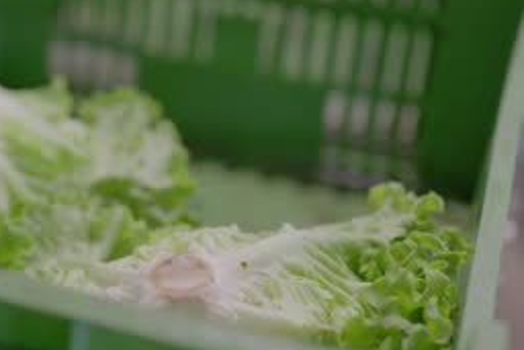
<question>Find the distance between the spot at (353,273) and the camera. Roughly is fine.</question>
<answer>~1.3 metres.</answer>
<question>is the bright green lettuce near (306,279) closer than 0.6 metres to the camera</question>
<answer>No.</answer>
<question>Is the spot at (15,338) nearer the camera than the spot at (445,111) is?</question>
<answer>Yes.</answer>
<question>Please give distance of the spot at (15,338) from the spot at (353,273). Roughly is fine.</question>
<answer>~0.3 metres.</answer>
<question>Would the spot at (314,121) be more than 2 metres from the camera in this shot?</question>
<answer>No.</answer>
<question>Next, the distance between the spot at (445,111) and the bright green lettuce near (306,279). Roughly is fine.</question>
<answer>~0.4 metres.</answer>
